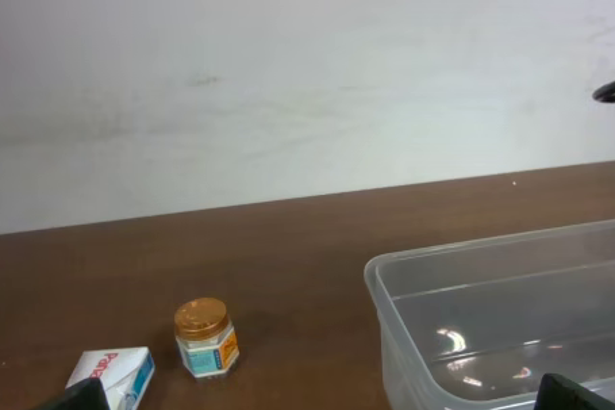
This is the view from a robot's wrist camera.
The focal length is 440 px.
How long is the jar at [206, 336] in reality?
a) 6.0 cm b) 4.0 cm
a) 6.0 cm

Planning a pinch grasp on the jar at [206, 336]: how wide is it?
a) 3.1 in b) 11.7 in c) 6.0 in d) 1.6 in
d) 1.6 in

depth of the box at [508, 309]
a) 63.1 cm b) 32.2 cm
b) 32.2 cm

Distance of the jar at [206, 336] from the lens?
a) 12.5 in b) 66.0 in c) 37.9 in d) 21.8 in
a) 12.5 in

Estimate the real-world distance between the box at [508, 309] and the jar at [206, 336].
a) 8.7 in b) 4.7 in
a) 8.7 in

